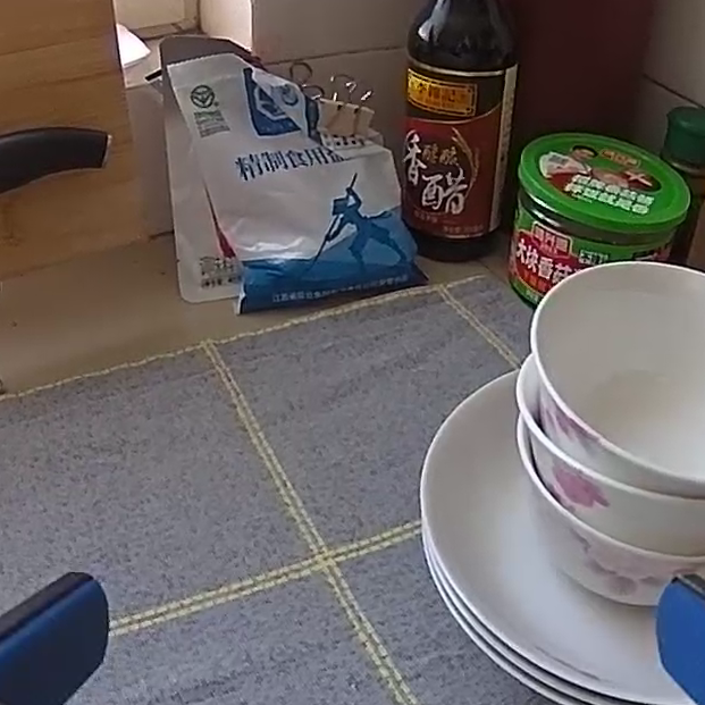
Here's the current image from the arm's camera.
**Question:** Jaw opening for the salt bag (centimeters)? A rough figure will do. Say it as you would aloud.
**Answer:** eleven centimetres

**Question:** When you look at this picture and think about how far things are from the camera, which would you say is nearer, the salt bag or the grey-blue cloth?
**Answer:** the grey-blue cloth

